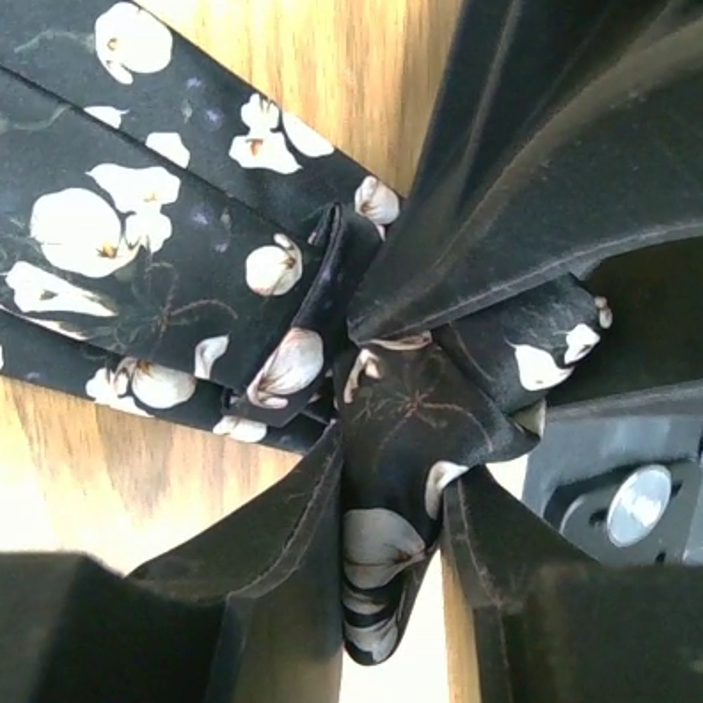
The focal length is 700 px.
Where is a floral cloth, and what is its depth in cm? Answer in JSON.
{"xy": [89, 219], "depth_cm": 11.4}
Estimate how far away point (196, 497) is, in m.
0.154
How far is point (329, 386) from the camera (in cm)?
14.7
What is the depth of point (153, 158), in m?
0.119
